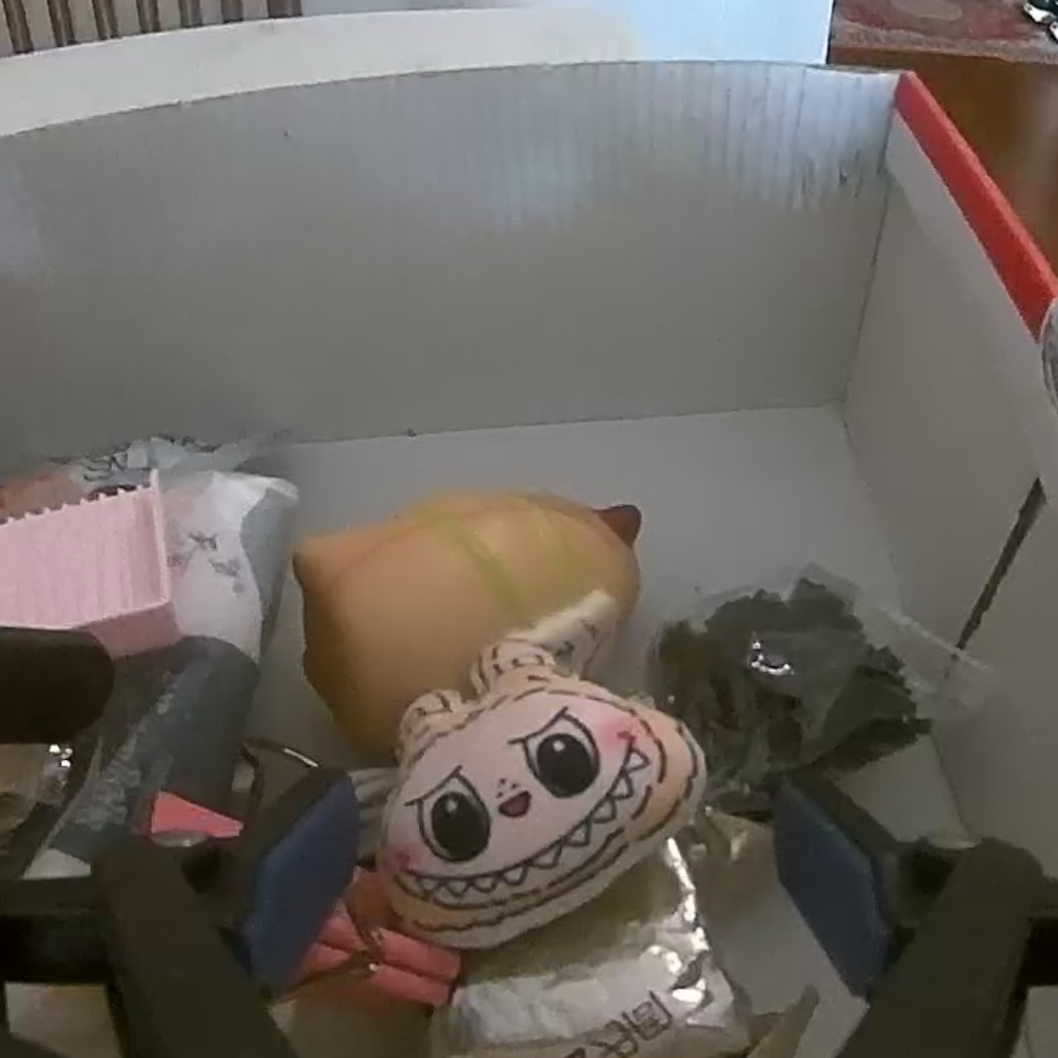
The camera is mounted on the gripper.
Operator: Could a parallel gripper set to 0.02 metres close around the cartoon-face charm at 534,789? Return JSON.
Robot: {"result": false}
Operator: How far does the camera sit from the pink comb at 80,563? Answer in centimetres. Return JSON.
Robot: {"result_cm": 17.9}
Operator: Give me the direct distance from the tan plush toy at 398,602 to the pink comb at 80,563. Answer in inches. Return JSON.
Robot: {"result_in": 2.4}
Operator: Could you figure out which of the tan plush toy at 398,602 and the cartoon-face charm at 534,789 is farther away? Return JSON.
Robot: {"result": "tan plush toy"}
